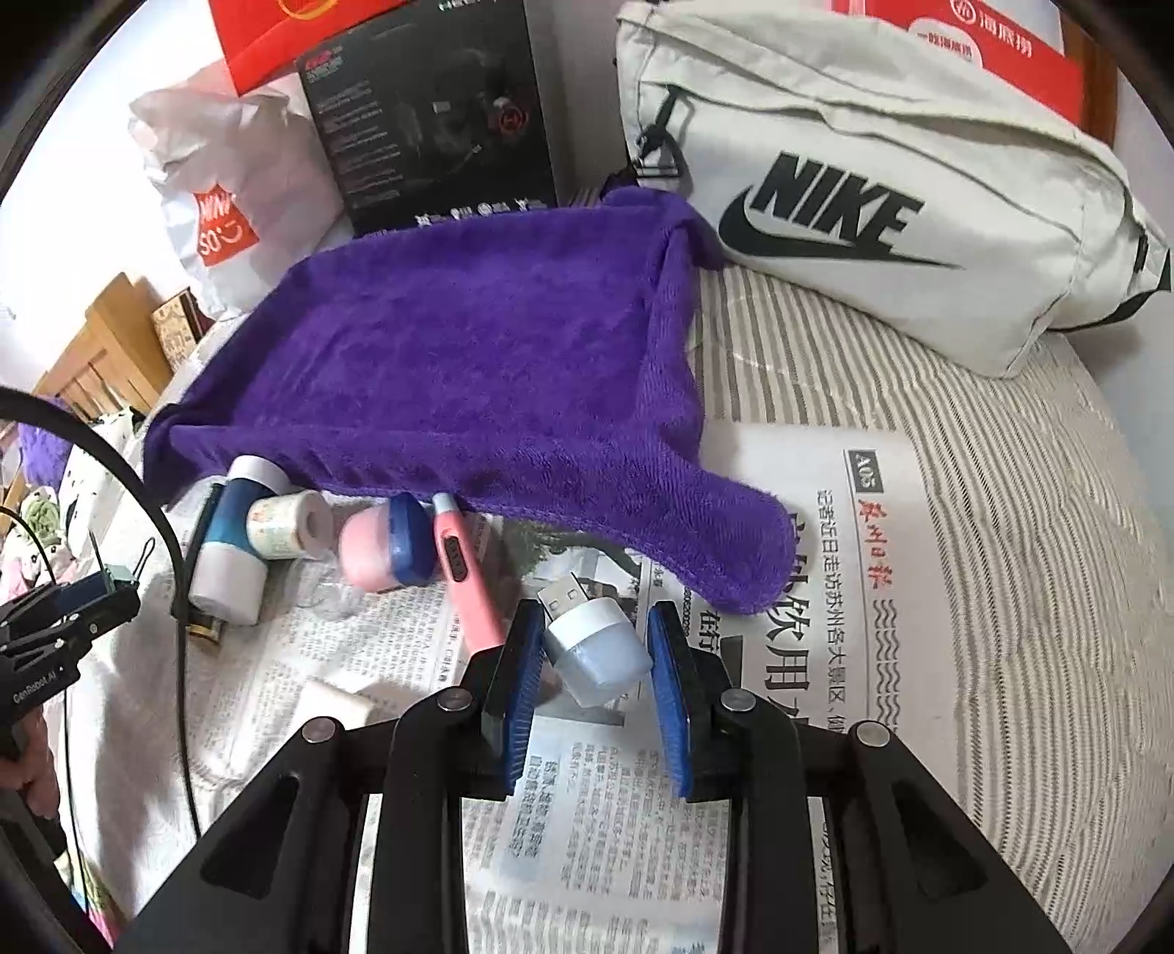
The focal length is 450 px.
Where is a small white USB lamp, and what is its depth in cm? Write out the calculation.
Location: (599, 646)
Endpoints: (550, 661), (626, 615)
Span in pixels = sqrt((626 - 550)^2 + (661 - 615)^2) = 89 px
Actual span ≈ 2.2 cm
Depth = focal length * actual span / span in pixels = 450 * 2.2 / 89 = 11.1 cm
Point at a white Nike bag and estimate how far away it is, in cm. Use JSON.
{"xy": [881, 199], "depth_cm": 15.7}
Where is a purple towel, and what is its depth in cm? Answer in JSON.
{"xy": [478, 382], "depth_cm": 21.6}
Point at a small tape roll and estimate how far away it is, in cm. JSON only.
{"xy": [283, 525], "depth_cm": 15.4}
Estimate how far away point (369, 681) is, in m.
0.144
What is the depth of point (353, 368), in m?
0.243
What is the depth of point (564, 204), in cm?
34.3
